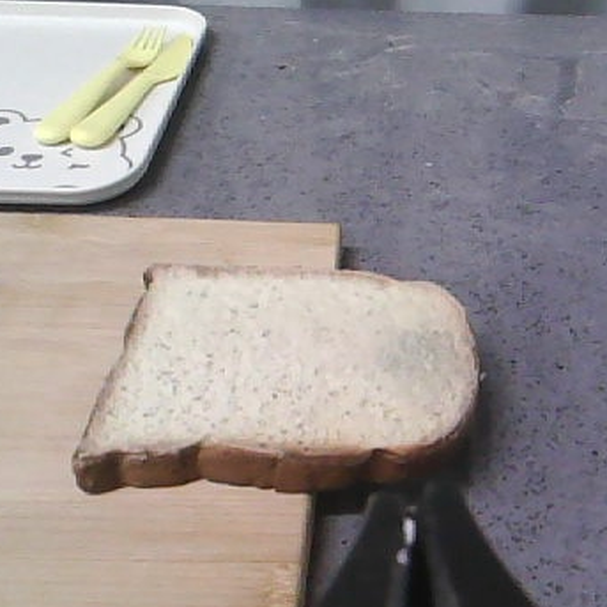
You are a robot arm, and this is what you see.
Prompt: If we only count the gripper's forward direction, how far is the bread from the fingertips?
Response: 0.195 metres

Prompt: If I wanted my jaws lined up with the bread, how far would I slide sideways?
Response: Left: 0.047 metres

